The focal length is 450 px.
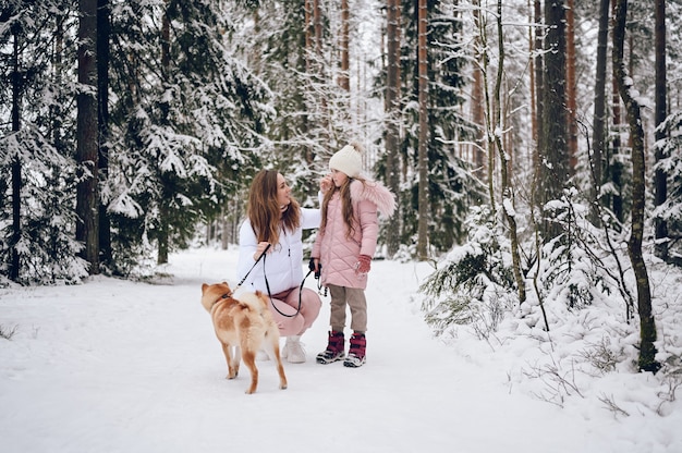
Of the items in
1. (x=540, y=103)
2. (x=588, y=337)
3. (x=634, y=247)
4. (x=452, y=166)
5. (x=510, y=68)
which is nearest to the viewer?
(x=634, y=247)

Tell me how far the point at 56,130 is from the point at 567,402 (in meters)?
9.96

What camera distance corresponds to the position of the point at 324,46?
16469mm

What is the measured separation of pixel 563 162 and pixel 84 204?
9.13 meters

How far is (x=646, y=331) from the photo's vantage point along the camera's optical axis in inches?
124

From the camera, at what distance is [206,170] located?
10641mm

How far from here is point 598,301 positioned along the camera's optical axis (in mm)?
4566

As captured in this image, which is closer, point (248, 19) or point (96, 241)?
point (96, 241)

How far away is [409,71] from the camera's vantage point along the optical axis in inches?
615

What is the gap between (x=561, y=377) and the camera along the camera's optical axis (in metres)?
3.38

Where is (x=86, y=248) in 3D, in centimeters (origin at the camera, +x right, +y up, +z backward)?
(-519, -46, -913)

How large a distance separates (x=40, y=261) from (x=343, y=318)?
22.0 ft

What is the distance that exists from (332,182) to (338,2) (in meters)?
16.4

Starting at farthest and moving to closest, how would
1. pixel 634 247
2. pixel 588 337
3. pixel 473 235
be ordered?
pixel 473 235, pixel 588 337, pixel 634 247

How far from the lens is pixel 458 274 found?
607cm

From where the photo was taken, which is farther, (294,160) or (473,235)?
(294,160)

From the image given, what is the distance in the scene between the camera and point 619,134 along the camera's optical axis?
56.1ft

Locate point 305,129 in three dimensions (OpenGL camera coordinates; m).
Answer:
(-1.41, 3.88, -17.81)

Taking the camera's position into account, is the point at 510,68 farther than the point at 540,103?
Yes

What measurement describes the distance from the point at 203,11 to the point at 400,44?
7.28 metres

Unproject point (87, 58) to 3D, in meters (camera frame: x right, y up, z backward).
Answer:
(-5.14, 3.42, -9.08)

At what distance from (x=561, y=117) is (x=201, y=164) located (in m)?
7.66

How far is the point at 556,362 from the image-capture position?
368 centimetres
